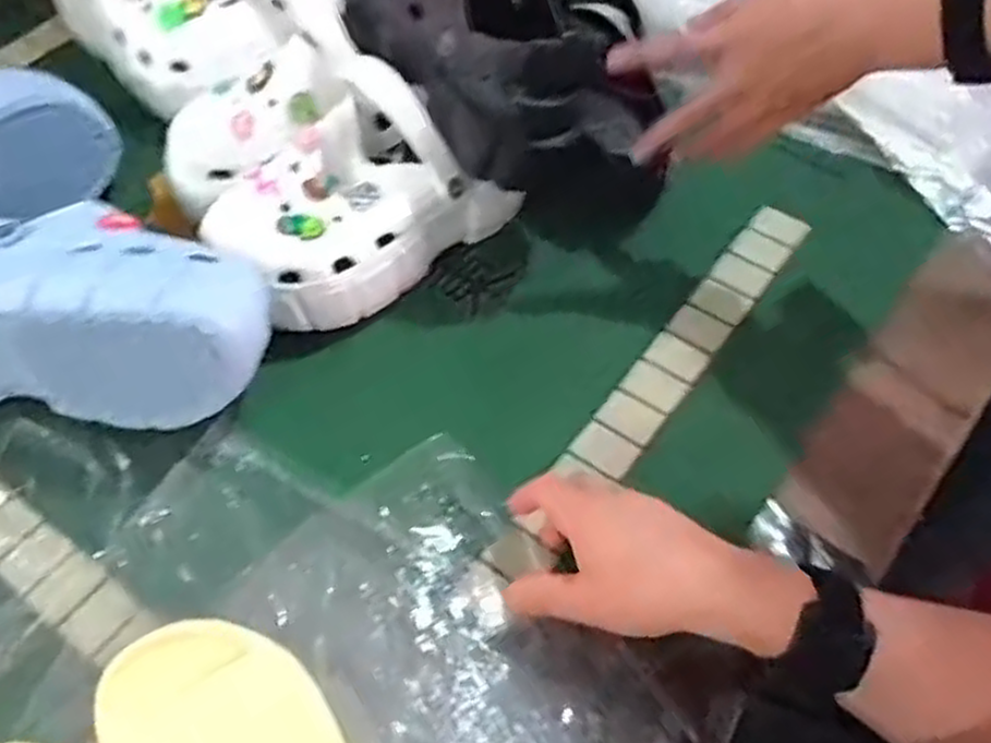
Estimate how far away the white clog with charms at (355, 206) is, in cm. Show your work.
Opposite edges: (443, 143), (271, 321)
Actual size ≈ 17.3 cm
Size in pixels = sqrt((443 - 271)^2 + (321 - 143)^2) = 248 px
Focal length ≈ 840 px
Depth = focal length * actual size / size in pixels = 840 * 17.3 / 248 = 58.6 cm
